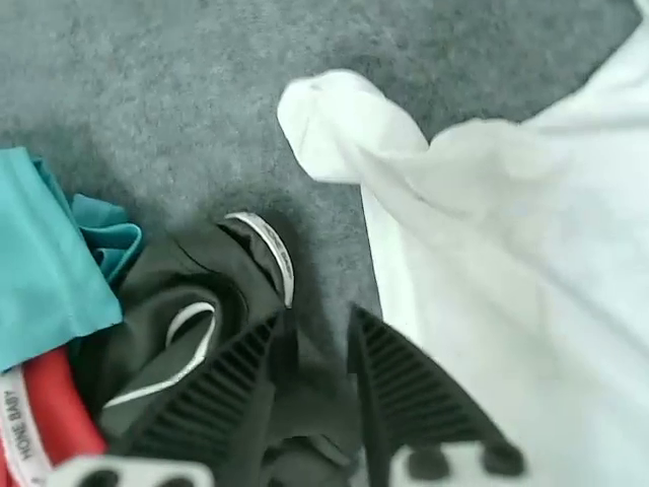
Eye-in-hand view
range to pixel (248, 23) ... 22.9 cm
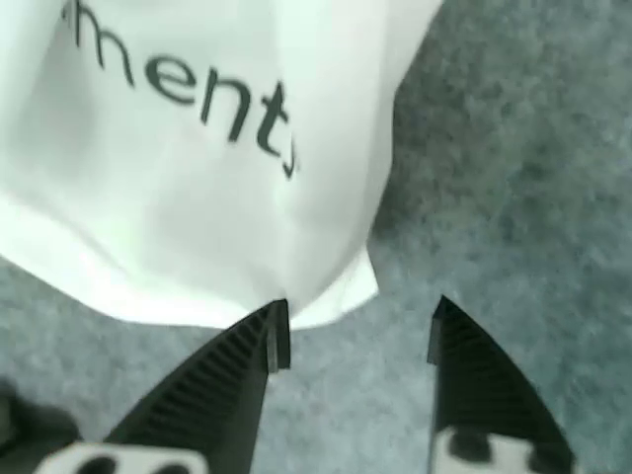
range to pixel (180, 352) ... 15.9 cm
